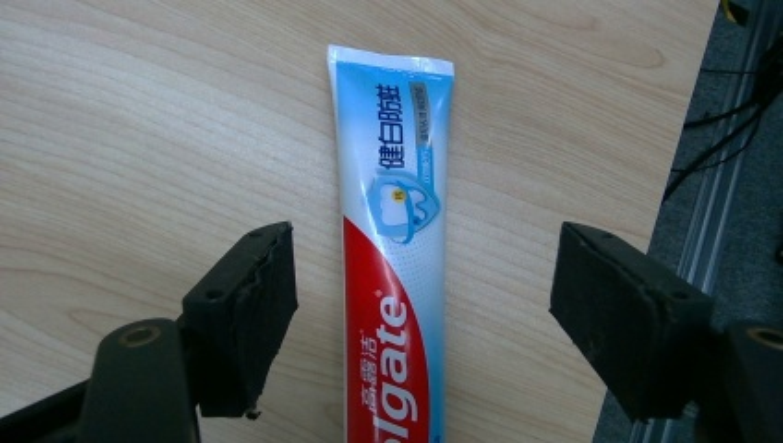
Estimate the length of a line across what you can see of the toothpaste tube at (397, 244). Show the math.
Actual size ~ 4.0 cm
Edge pixels: (344, 244), (444, 244)
Size in the image = 444 - 344 = 100 px
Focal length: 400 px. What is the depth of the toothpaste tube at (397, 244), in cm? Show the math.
Depth = focal length * actual size / size in the image = 400 * 4.0 / 100 = 16.0 cm
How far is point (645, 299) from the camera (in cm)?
6.8
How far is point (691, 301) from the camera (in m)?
0.06
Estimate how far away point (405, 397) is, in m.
0.15
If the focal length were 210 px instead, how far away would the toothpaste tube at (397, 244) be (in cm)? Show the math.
Depth = focal length * actual size / size in the image = 210 * 4.0 / 100 = 8.4 cm
